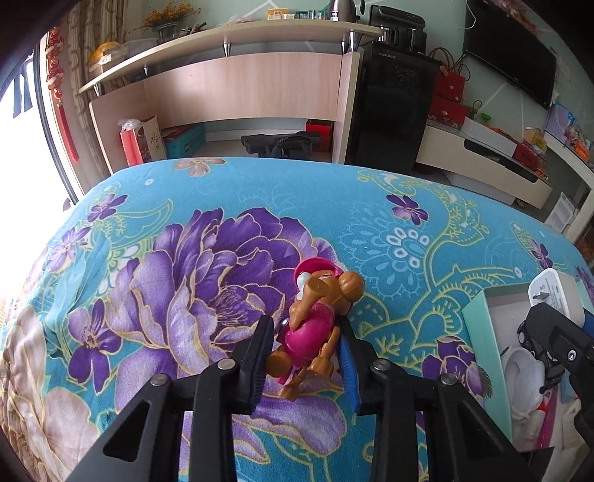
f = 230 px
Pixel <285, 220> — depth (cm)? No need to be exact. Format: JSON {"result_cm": 20}
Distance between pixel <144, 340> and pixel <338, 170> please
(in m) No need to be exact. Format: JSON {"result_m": 0.26}
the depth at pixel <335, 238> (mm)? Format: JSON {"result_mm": 187}
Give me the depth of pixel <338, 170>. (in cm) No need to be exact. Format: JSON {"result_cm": 26}
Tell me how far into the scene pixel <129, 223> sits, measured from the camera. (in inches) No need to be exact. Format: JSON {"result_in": 8}
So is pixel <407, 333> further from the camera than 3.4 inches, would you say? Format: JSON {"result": true}
